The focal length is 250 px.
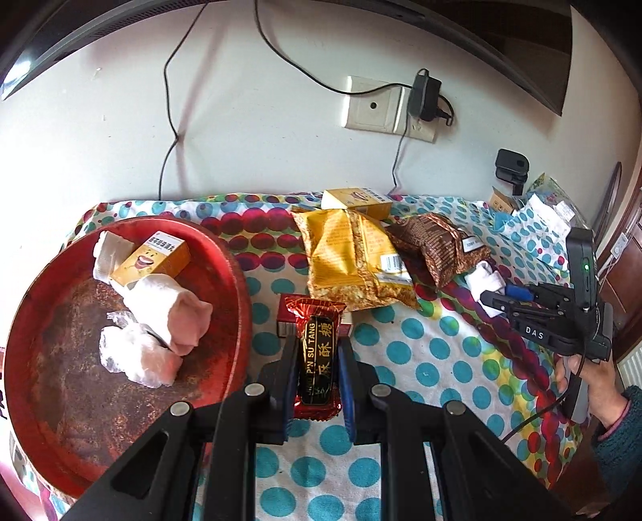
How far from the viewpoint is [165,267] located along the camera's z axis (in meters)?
0.222

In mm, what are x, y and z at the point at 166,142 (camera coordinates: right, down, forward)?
(-218, -195, 269)

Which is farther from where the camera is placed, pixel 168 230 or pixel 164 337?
pixel 168 230

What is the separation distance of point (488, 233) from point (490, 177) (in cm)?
18.3

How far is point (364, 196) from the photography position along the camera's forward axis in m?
0.322

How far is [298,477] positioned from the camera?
0.131 metres

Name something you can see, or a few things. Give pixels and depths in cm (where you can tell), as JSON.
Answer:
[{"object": "white sock", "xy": [483, 280], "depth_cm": 25.3}, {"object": "yellow snack bag", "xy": [352, 259], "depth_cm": 24.4}, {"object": "red round tray", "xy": [59, 400]}, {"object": "red candy packet", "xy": [317, 356], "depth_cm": 10.6}, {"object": "yellow box", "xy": [357, 202], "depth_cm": 30.5}, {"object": "rolled pink-white sock", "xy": [173, 317], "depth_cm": 15.4}]

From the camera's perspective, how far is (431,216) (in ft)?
0.932

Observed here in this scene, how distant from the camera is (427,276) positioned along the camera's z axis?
28.4 cm

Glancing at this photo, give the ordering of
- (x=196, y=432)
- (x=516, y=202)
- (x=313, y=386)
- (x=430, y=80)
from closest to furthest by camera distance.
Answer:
(x=196, y=432)
(x=313, y=386)
(x=430, y=80)
(x=516, y=202)

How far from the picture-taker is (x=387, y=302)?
21.7 cm

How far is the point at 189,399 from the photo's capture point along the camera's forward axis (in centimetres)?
15.9

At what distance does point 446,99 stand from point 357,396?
46.2 cm

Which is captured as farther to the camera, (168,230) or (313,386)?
(168,230)

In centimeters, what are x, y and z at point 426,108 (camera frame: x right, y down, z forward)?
(15.8, -24.1, 26.7)

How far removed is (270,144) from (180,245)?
19.9cm

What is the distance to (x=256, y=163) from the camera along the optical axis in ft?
1.105

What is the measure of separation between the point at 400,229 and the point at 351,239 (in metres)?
0.097
